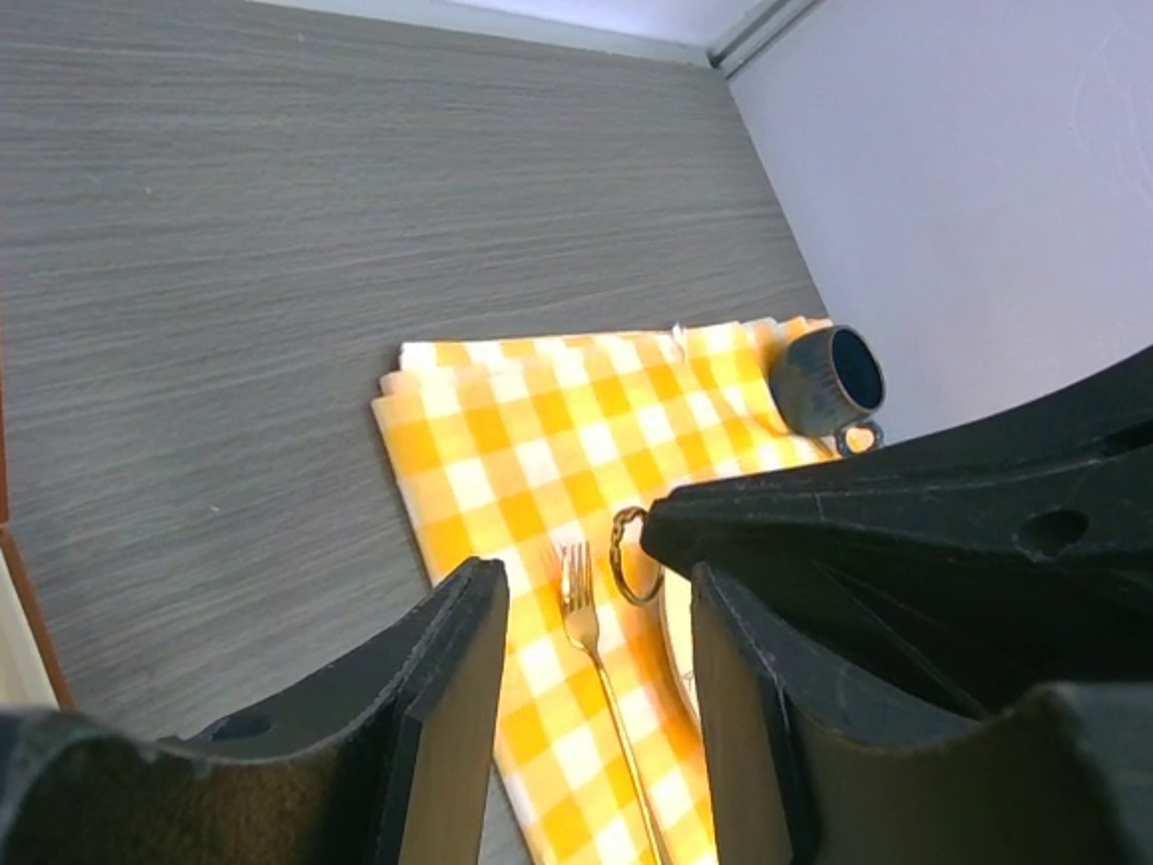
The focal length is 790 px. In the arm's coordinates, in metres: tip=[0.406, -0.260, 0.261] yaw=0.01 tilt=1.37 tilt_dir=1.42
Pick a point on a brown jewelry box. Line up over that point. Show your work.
Brown jewelry box: pixel (34, 672)
Spot straight below the gripper: (238, 720)
Gap right in the image ≈ -0.075 m
Gap up in the image ≈ 0.001 m
Image right, in the arm's axes = (cos(yaw), sin(yaw)) = (cos(0.01), sin(0.01)) = (1.000, 0.010)
Image up, in the arm's axes = (-sin(yaw), cos(yaw)) = (-0.010, 1.000)
Move = gap right × image right + gap up × image up = -0.075 × (1.000, 0.010) + 0.001 × (-0.010, 1.000) = (-0.075, 0.000) m
New position = tip + move = (0.406, -0.260) + (-0.075, 0.000) = (0.331, -0.260) m
Length of the move = √((-0.075)² + 0.000²) = 0.075 m
Lined up already (within 0.02 m)? 0.075 ≥ 0.02, so no
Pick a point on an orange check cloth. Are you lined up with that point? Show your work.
Orange check cloth: pixel (520, 439)
Spot straight below the gripper: (238, 720)
Gap right in the image ≈ 0.124 m
Gap up in the image ≈ 0.166 m
Image right, in the arm's axes = (cos(yaw), sin(yaw)) = (cos(0.01), sin(0.01)) = (1.000, 0.010)
Image up, in the arm's axes = (-sin(yaw), cos(yaw)) = (-0.010, 1.000)
Move = gap right × image right + gap up × image up = 0.124 × (1.000, 0.010) + 0.166 × (-0.010, 1.000) = (0.122, 0.167) m
New position = tip + move = (0.406, -0.260) + (0.122, 0.167) = (0.528, -0.093) m
Length of the move = √(0.122² + 0.167²) = 0.207 m
Lined up (within 0.02 m)? 0.207 ≥ 0.02, so no
